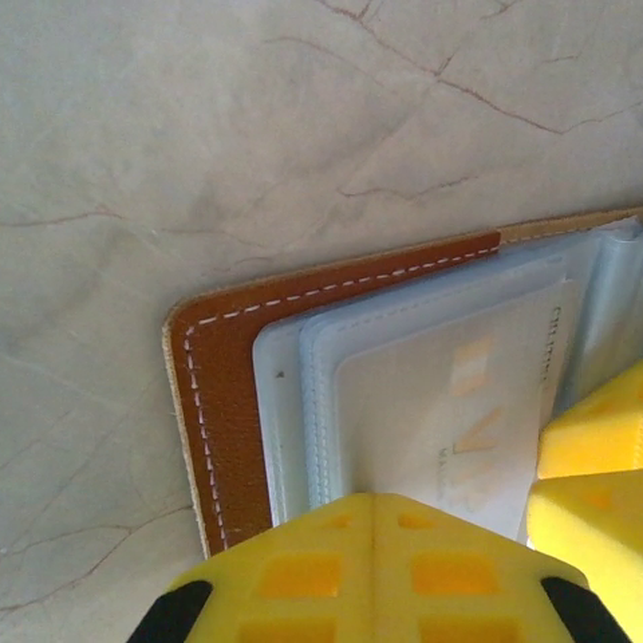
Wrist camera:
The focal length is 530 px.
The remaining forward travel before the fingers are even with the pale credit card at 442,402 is 1 cm.
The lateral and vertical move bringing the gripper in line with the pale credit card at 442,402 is 1 cm right and 2 cm up.
